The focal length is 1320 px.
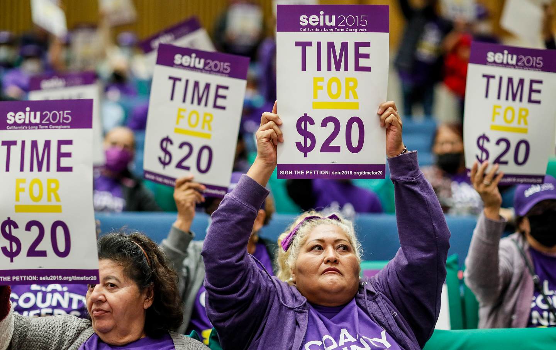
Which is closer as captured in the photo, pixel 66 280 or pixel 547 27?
pixel 66 280

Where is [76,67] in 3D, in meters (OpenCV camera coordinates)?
(-2.77, -1.48, 18.16)

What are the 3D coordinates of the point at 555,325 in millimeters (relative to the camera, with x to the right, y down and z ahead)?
(1176, 638, 5598)

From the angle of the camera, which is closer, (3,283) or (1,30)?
(3,283)

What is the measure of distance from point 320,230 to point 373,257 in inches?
114

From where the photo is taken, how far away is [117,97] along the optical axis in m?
17.0

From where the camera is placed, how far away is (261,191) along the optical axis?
4.13 m

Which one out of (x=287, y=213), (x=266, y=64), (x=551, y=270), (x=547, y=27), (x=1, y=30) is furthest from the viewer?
(x=1, y=30)

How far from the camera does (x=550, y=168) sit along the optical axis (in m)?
8.02

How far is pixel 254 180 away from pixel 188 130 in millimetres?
1832

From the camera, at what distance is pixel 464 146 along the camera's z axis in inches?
226

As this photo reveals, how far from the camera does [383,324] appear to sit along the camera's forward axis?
13.9 ft

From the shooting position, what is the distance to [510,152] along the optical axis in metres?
5.76

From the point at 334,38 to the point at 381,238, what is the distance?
3183 mm

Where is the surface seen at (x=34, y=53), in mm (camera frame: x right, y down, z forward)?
(-3388, -1701, 18375)

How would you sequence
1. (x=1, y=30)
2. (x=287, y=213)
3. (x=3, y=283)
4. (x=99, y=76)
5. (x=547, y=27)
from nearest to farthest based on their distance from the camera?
(x=3, y=283), (x=547, y=27), (x=287, y=213), (x=99, y=76), (x=1, y=30)

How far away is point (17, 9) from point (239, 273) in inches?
817

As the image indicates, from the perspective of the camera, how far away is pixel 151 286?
4.44 m

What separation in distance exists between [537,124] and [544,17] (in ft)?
7.34

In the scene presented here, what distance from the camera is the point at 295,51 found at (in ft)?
14.4

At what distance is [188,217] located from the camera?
5.64 m

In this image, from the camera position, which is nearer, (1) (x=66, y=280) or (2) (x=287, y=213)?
(1) (x=66, y=280)

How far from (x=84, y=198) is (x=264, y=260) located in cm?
198
